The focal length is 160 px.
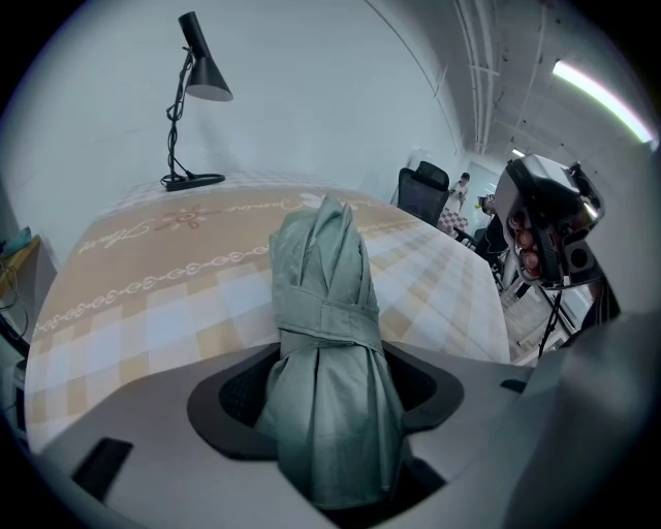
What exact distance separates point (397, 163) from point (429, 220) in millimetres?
766

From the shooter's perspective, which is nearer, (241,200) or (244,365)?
(244,365)

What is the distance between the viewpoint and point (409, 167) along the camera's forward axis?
5.193 ft

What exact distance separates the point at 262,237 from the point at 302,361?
188mm

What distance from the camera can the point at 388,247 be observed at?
28.7 cm

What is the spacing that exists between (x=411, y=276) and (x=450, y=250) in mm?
289

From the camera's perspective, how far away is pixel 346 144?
93.2 cm

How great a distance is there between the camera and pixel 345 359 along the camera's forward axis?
2.83 inches

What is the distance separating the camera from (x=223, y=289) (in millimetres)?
130

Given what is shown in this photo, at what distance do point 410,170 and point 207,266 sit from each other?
1.431 metres

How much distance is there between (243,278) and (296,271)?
0.281 feet

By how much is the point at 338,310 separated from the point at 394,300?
0.115 metres

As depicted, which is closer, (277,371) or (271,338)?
(277,371)

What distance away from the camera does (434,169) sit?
1.007 metres

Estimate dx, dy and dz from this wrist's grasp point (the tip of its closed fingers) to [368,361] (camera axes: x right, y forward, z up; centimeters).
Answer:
(1.2, -3.9, 0.5)

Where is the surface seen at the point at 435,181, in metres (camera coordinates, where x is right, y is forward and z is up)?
(0.871, 1.048, 0.698)

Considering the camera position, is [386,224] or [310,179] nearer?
[386,224]

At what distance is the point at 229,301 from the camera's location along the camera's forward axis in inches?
4.85

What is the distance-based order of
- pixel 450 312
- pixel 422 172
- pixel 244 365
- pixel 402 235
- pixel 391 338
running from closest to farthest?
pixel 244 365
pixel 391 338
pixel 450 312
pixel 402 235
pixel 422 172

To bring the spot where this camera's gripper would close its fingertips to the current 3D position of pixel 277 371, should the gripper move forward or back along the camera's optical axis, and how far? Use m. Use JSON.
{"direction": "back", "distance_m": 0.038}

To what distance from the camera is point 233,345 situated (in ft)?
0.315

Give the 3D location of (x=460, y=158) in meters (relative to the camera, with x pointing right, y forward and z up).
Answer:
(2.938, 2.476, 2.420)

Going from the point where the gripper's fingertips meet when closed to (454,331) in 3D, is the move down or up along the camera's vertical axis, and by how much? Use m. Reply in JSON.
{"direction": "down", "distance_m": 0.027}

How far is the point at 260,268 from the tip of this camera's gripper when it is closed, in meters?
0.113

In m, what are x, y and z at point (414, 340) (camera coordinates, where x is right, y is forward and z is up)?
(0.085, 0.135, -0.074)

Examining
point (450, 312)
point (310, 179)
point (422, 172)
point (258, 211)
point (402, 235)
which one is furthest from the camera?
point (422, 172)

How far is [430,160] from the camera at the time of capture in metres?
1.396
